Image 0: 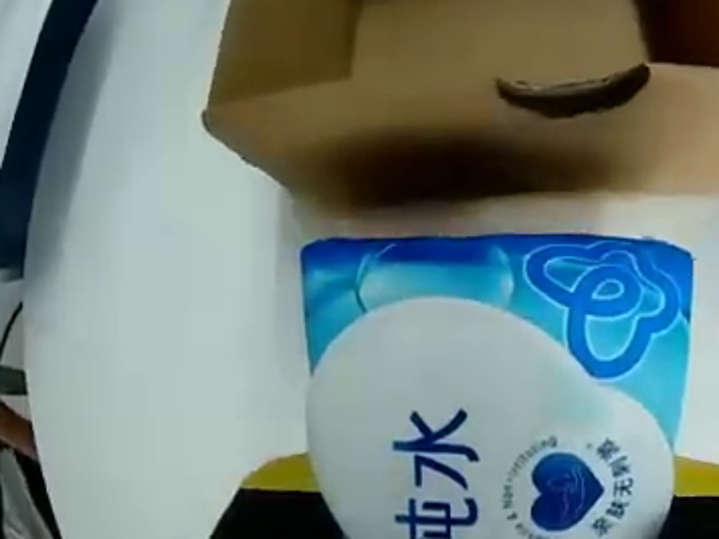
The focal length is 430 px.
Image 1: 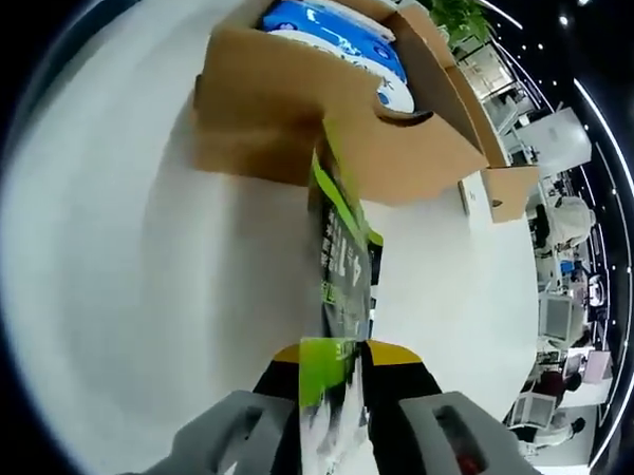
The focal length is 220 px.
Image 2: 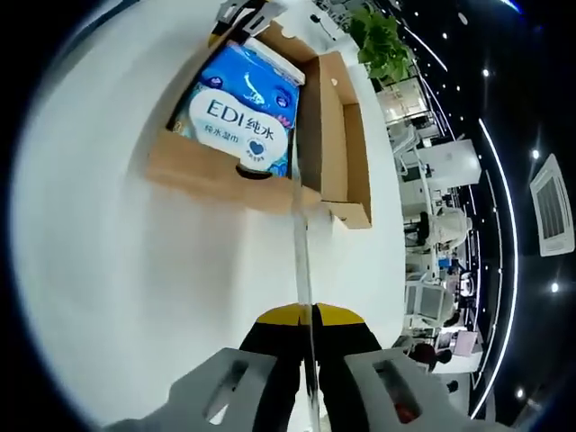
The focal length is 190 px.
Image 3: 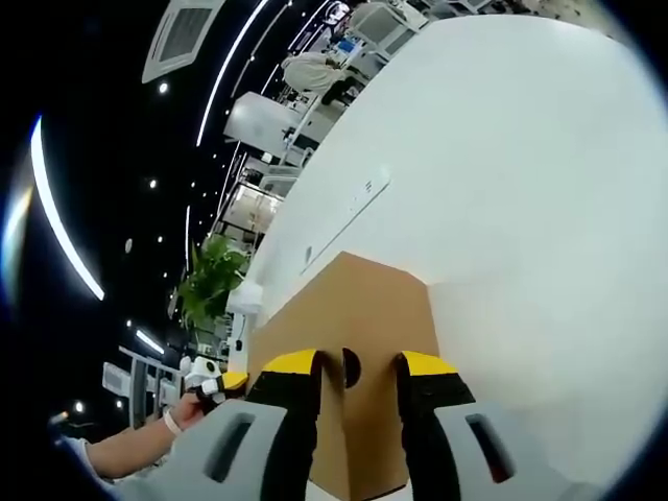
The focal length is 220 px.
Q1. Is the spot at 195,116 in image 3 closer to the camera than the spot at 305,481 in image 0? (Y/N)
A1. N.

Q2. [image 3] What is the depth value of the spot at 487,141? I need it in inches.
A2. Roughly 6.4 in.

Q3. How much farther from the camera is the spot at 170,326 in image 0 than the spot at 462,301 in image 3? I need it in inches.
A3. 1.8 in.

